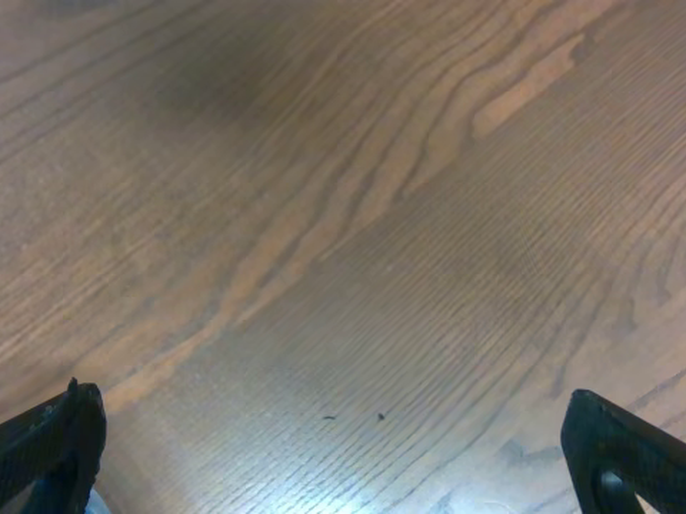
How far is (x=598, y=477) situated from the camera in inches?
3.36

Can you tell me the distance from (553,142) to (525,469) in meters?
0.237

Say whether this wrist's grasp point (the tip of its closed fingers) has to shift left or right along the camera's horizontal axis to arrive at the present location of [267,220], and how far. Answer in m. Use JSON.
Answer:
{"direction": "left", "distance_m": 0.051}

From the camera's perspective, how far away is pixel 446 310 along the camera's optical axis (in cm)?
33.1

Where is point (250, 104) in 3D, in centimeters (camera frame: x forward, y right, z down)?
(33.5, -6.7, -11.1)

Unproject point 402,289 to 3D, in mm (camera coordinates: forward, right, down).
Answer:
(330, 42, 23)

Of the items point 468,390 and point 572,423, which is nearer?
point 572,423

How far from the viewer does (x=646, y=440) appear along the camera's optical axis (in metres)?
0.073

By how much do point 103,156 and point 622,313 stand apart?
0.390 m

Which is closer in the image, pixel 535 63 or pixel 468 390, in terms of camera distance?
pixel 468 390

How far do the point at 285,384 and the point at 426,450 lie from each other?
0.108 metres

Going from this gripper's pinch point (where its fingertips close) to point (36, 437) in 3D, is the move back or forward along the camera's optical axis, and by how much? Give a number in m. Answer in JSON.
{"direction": "back", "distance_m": 0.021}

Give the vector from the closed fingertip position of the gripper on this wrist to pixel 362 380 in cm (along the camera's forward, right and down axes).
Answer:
(22.8, 1.5, 5.1)

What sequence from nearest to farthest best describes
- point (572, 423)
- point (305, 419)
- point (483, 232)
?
point (572, 423), point (305, 419), point (483, 232)

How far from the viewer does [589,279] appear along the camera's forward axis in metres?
0.341

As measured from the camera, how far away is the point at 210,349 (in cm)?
31.7

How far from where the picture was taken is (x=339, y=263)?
12.94 inches

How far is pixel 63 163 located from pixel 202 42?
0.435 feet

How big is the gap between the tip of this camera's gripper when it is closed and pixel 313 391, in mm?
233

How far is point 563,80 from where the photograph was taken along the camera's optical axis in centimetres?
35.4

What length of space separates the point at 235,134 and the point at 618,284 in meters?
0.300

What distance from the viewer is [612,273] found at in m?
0.342

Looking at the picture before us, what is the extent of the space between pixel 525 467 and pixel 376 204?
0.212 meters

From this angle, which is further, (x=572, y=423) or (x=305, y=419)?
(x=305, y=419)

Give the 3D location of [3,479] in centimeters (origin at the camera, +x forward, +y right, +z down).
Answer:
(6.7, -5.0, 3.3)

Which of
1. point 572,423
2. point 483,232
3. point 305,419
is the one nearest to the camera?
point 572,423

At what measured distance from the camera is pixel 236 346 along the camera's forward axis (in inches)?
12.54
